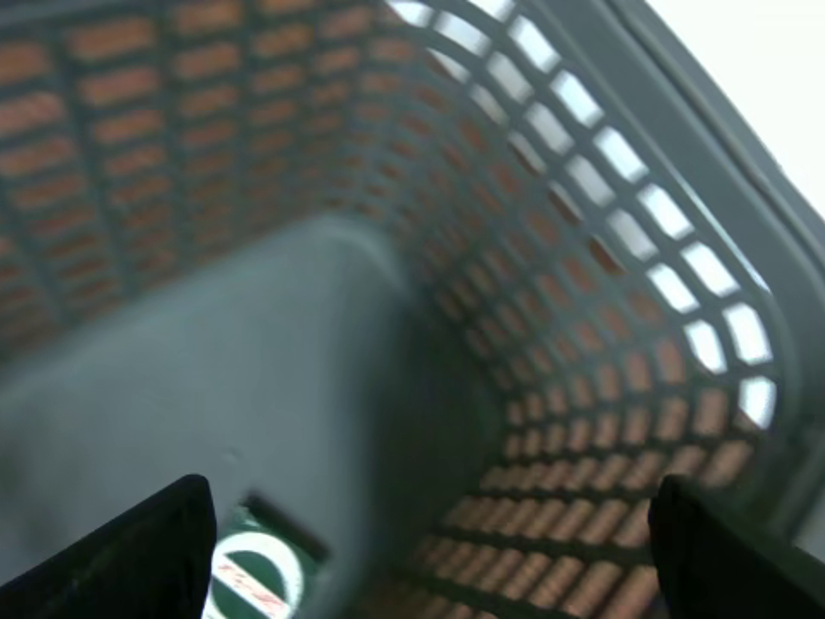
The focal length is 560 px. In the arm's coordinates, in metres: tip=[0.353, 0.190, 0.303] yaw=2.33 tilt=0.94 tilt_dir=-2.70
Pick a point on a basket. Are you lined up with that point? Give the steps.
Basket: at (533, 315)
Spot straight below the gripper: (244, 540)
Gap right in the picture ≈ 0.156 m
Gap up in the picture ≈ 0.138 m
Picture right, in the arm's axes = (cos(yaw), sin(yaw)) = (cos(2.33), sin(2.33)) = (-0.688, 0.725)
Picture up, in the arm's axes = (-sin(yaw), cos(yaw)) = (-0.725, -0.688)
Move = gap right · picture right + gap up · picture up = 0.156 · (-0.688, 0.725) + 0.138 · (-0.725, -0.688) = (-0.207, 0.018) m
Goal = tip + move = (0.353, 0.190) + (-0.207, 0.018) = (0.146, 0.208) m
Distance to move = √((-0.207)² + 0.018²) = 0.208 m
Lined up (within 0.02 m)? 0.208 ≥ 0.02, so no
